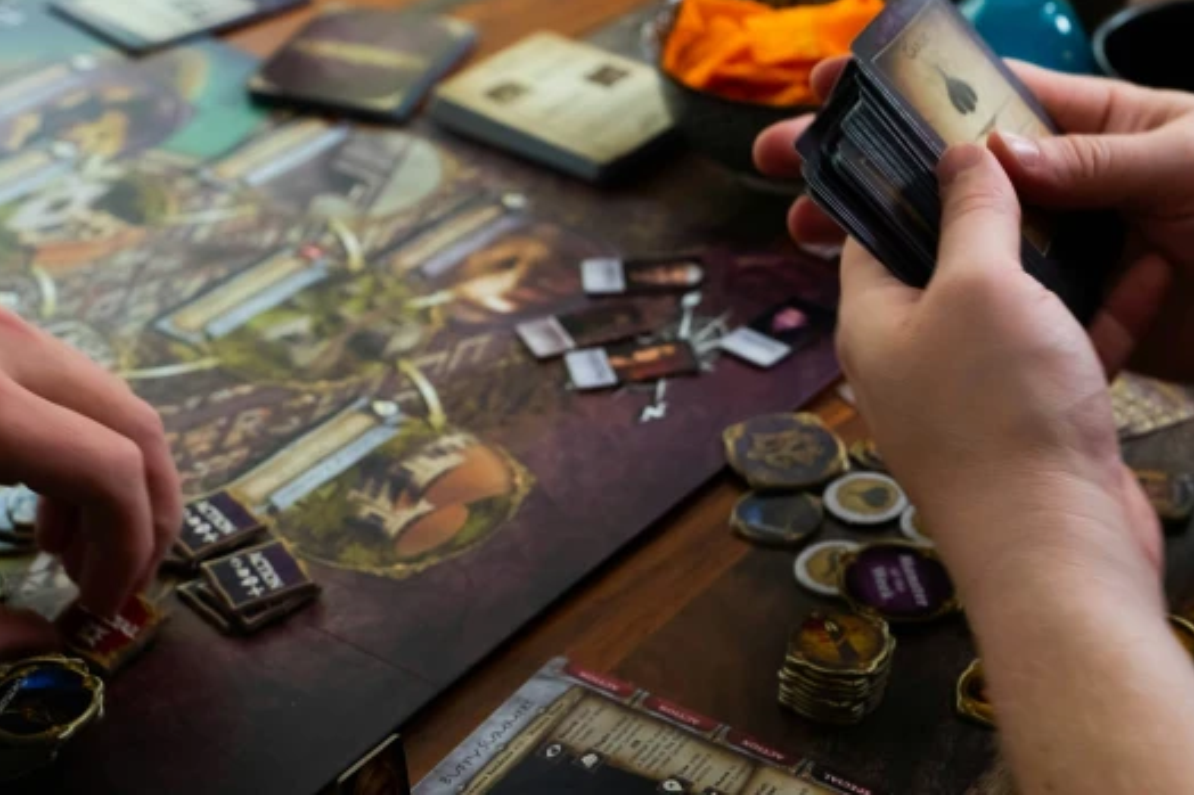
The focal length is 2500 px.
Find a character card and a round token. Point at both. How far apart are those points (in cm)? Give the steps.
Character card: pixel (181, 3), depth ≈ 92.9 cm
Round token: pixel (784, 452), depth ≈ 74.1 cm
Gap across the image ≈ 28.0 cm
Depth gap = 92.9 - 74.1 = 18.8 cm
Total distance = √(gap across the image² + depth gap²) = √(28.0² + 18.8²) = 33.7 cm
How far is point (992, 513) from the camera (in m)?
0.646
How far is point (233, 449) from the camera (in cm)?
73.1
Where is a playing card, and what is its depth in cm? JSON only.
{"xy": [910, 137], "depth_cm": 68.6}
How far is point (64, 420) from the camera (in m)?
0.664
